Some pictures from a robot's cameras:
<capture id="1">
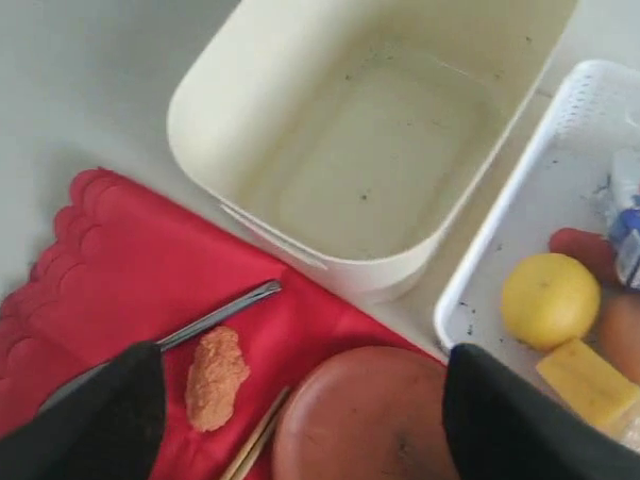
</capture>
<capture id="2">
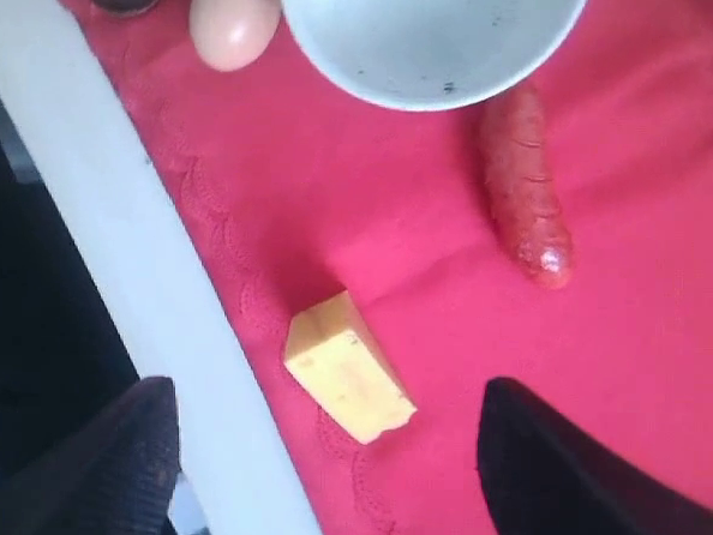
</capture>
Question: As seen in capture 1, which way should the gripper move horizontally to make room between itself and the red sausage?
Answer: left

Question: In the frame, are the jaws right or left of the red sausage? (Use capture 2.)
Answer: left

